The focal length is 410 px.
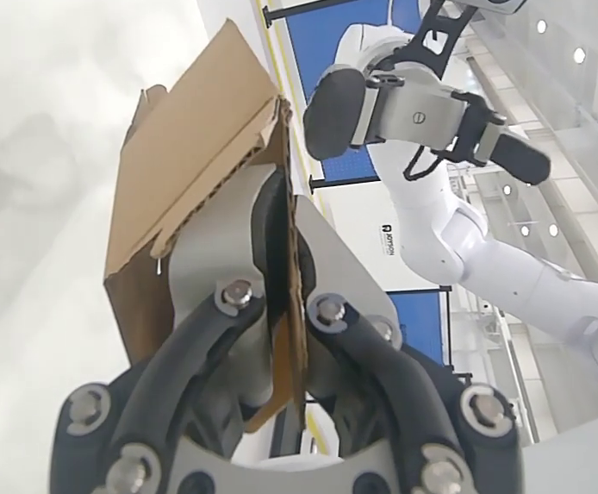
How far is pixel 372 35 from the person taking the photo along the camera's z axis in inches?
15.06

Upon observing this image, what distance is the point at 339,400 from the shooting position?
8.9 cm

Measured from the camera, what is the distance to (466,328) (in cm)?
546.2

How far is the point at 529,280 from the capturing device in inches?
21.99

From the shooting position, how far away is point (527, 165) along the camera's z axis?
0.831 ft

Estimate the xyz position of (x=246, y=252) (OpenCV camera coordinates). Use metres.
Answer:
(-0.012, 0.001, 0.095)

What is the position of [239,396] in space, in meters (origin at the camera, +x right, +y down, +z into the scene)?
(-0.014, 0.034, 0.098)

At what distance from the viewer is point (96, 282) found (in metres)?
0.345

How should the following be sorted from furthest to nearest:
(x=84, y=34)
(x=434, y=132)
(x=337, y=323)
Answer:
(x=84, y=34) > (x=434, y=132) > (x=337, y=323)

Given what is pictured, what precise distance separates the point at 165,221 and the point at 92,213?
0.281 m

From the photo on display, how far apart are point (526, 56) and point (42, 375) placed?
741.2 centimetres

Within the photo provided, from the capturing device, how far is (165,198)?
0.338 ft

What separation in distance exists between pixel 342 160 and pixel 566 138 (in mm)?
3968

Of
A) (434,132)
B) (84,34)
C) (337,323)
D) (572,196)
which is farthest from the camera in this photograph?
(572,196)

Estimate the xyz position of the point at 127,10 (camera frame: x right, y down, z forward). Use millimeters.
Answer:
(-175, -238, 387)

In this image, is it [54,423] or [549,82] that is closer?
[54,423]

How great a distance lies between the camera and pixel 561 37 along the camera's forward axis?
5376mm

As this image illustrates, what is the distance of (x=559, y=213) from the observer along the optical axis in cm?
557.8

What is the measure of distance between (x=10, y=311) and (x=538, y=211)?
671.7cm

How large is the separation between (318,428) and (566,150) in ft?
16.638

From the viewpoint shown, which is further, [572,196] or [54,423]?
[572,196]

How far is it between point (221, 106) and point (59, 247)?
25.3 centimetres

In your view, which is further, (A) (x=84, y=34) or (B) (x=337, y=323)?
(A) (x=84, y=34)
